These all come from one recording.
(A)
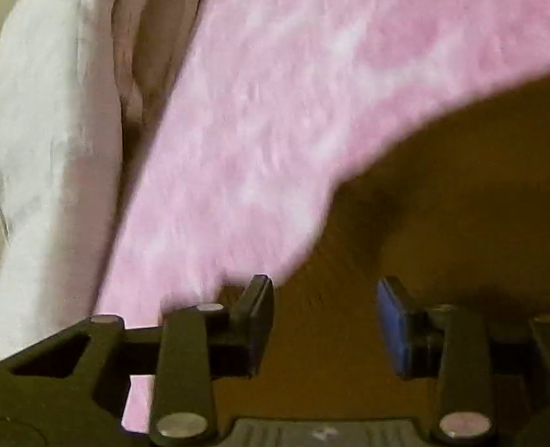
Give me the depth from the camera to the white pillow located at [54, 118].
65.6 cm

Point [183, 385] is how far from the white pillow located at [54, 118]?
68.5 cm

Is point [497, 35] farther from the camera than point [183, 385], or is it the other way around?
Point [497, 35]

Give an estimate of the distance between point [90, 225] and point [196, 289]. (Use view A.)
29.5 cm

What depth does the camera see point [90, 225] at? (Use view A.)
63.4 cm

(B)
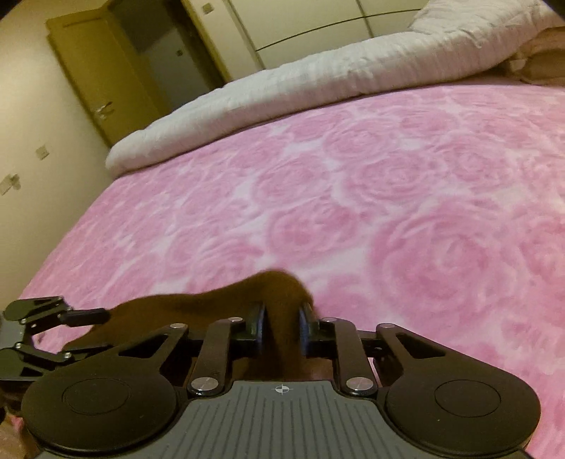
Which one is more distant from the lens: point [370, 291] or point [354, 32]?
Point [354, 32]

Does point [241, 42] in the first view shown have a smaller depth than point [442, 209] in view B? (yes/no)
No

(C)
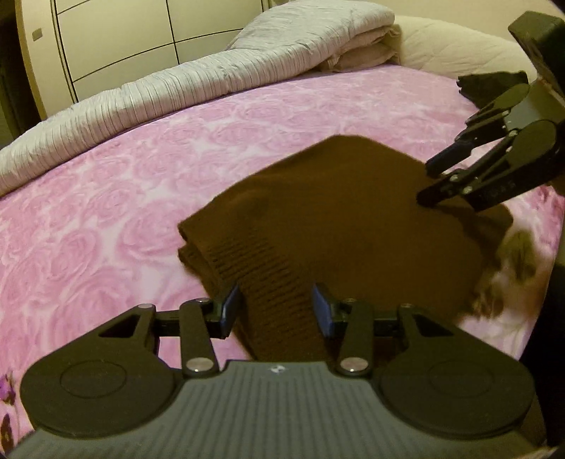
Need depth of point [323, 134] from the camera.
42.9 cm

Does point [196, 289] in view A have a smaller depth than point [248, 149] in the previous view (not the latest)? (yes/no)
Yes

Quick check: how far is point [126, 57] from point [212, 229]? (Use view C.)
176.1 cm

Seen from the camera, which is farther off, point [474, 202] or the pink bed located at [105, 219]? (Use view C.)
The pink bed located at [105, 219]

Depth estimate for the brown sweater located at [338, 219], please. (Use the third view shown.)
21.4 cm

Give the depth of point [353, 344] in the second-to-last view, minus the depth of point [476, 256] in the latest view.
-8.9 cm

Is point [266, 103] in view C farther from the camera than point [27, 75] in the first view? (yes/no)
No

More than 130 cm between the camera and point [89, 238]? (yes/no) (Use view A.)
No

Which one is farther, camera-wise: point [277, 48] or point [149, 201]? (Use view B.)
Point [277, 48]

